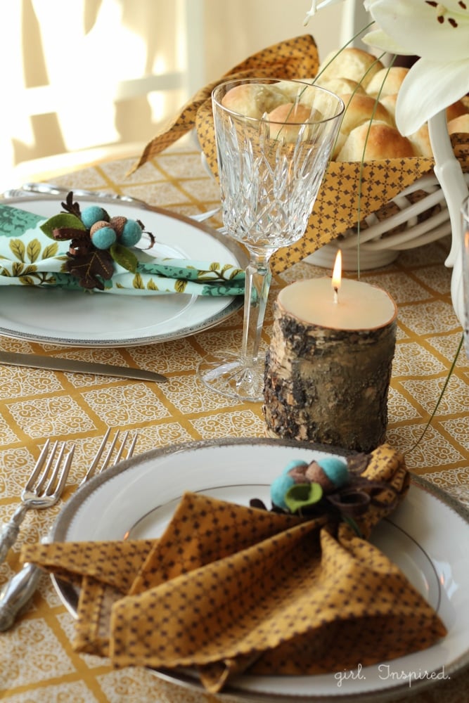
* **which nearer the gold napkin with black diamond print at (247, 592) or the birch bark candle at (330, 363):** the gold napkin with black diamond print
* **the bread roll at (375, 143) camera depth:** 103.6 centimeters
* **the crystal wine glass at (264, 197) distance from lens:** 88.4 centimeters
* **distance from the gold napkin with black diamond print at (247, 592) to the bread roll at (375, 143):** 48.6 centimeters
* **lens-to-surface at (380, 579) distance:** 65.2 centimeters
* **the surface at (343, 289) depth (from camera):** 81.9 centimeters
